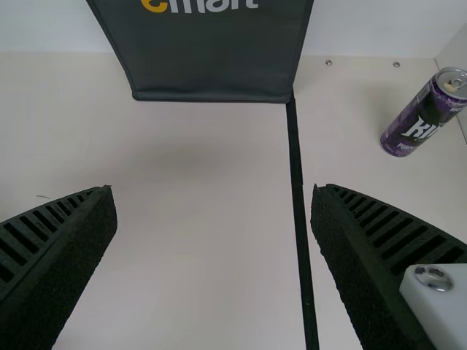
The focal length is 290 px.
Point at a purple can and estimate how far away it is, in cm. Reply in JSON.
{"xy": [441, 98], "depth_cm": 36.8}
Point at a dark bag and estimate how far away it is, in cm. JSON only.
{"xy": [182, 50], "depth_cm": 43.7}
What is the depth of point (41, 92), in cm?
54.2
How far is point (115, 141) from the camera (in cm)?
49.9
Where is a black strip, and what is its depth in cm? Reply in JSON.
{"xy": [292, 125], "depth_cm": 51.8}
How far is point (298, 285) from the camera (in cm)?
40.4
